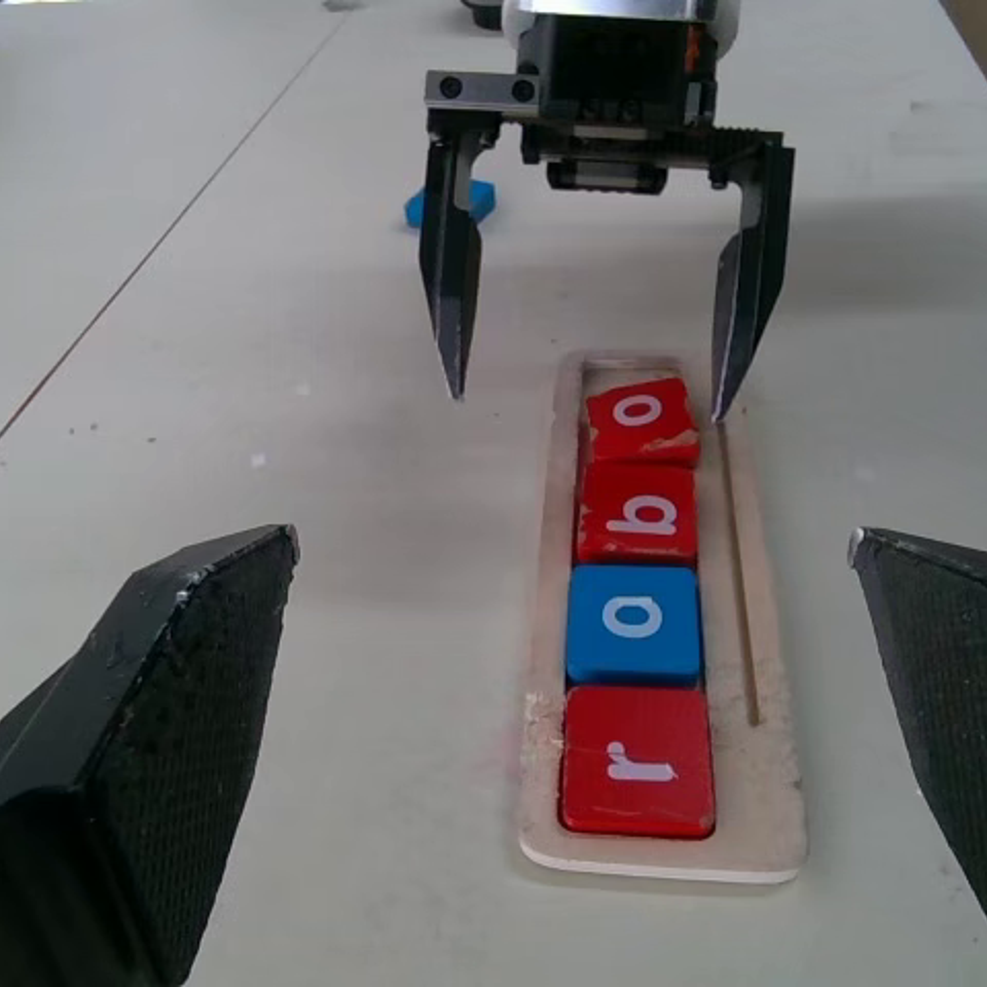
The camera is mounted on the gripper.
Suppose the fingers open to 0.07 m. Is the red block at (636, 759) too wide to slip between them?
no
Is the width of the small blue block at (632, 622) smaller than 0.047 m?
yes
